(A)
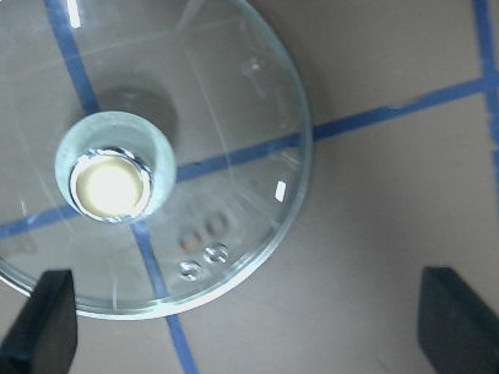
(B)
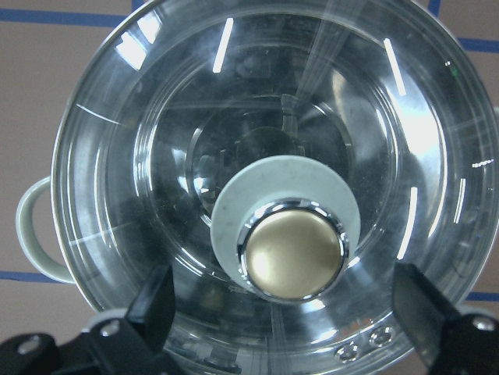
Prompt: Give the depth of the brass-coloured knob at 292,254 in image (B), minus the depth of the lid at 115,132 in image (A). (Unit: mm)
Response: -169

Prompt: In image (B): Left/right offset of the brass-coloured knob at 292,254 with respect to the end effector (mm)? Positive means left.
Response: -3

